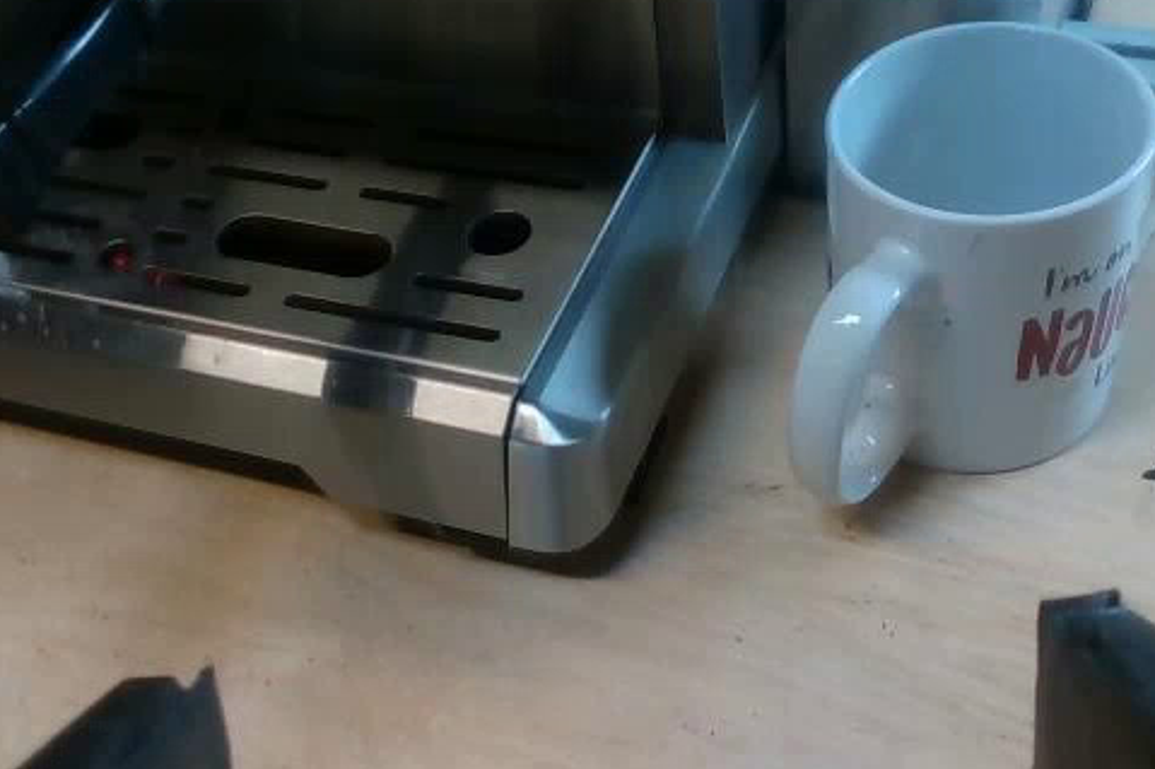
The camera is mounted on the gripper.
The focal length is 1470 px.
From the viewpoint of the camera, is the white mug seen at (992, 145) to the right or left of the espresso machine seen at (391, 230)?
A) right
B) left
A
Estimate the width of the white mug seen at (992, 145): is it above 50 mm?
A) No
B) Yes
B
